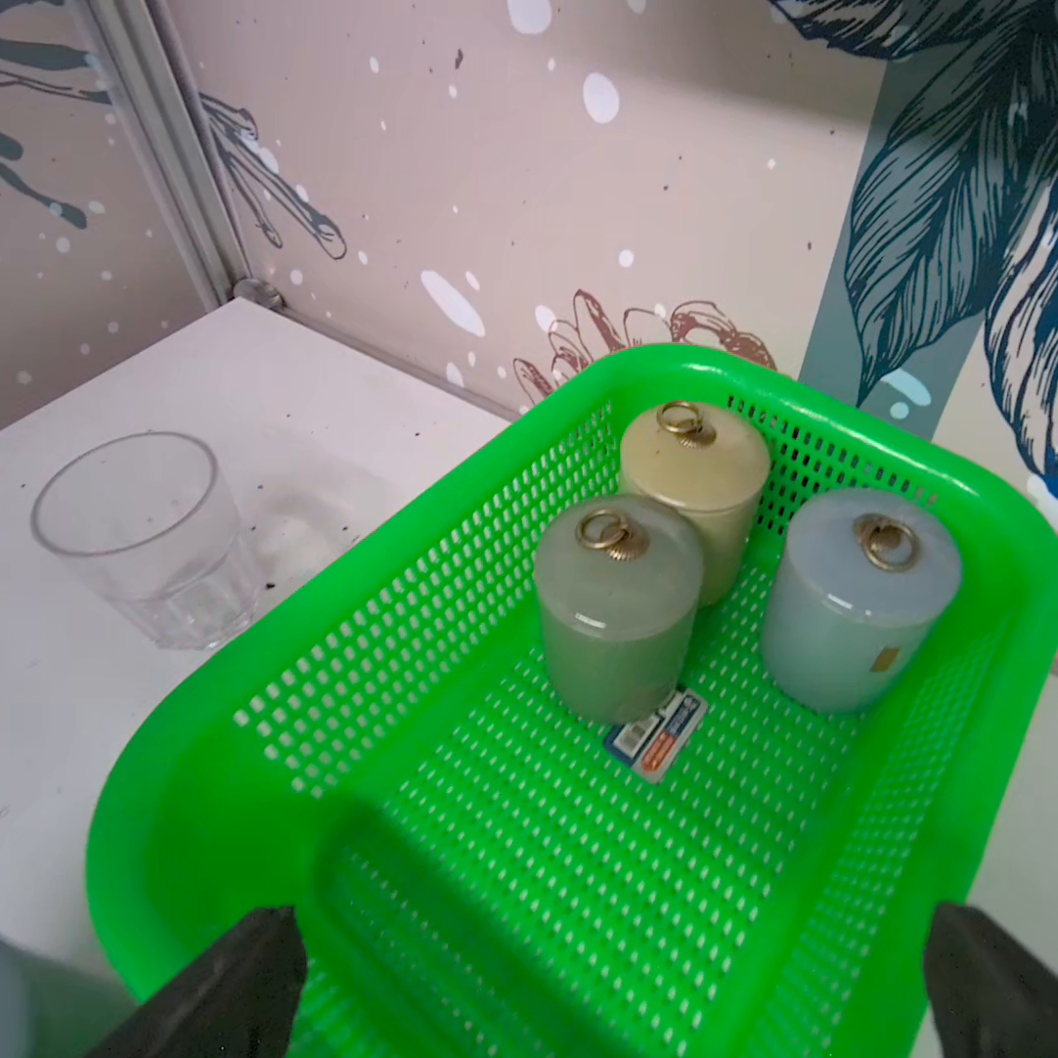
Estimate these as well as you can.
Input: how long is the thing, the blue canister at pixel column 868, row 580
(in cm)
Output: 10.9 centimeters
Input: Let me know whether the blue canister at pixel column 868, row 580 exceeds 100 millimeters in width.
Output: No
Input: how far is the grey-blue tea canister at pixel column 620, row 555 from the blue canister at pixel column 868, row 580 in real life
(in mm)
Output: 112 millimeters
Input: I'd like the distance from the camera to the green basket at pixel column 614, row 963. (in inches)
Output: 11.1 inches
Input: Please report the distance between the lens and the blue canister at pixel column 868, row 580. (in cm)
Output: 29.7 centimeters
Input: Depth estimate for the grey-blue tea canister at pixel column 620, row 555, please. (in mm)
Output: 295 millimeters
